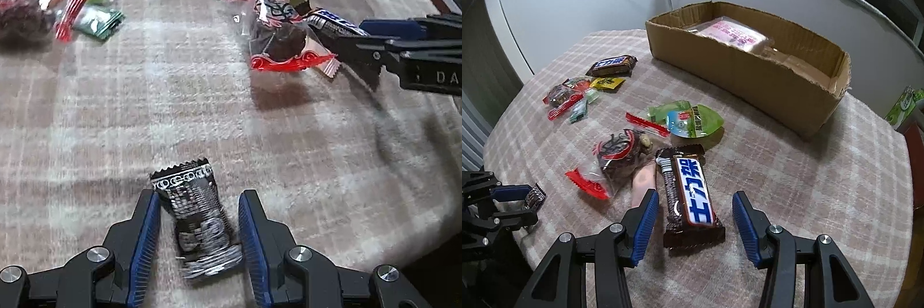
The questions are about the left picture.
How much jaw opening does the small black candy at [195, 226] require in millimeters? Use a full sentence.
The small black candy at [195, 226] is roughly 21 mm across.
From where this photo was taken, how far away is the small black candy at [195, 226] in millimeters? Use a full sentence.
The small black candy at [195, 226] is at a depth of 115 mm.
